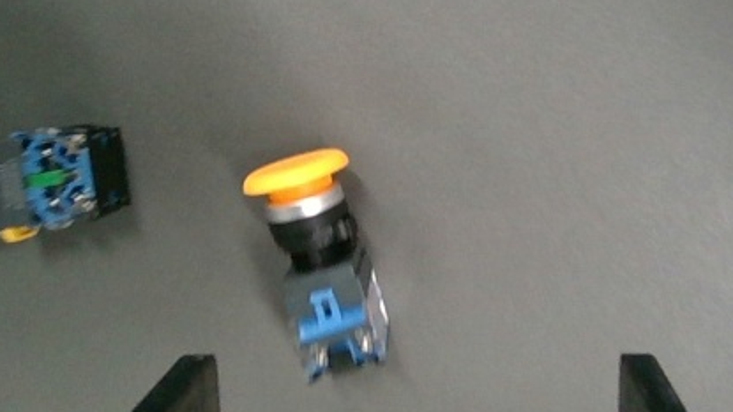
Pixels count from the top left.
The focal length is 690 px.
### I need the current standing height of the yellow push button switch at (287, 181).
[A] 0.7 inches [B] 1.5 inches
[B] 1.5 inches

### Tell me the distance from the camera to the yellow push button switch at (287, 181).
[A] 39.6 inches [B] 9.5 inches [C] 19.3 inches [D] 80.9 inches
[B] 9.5 inches

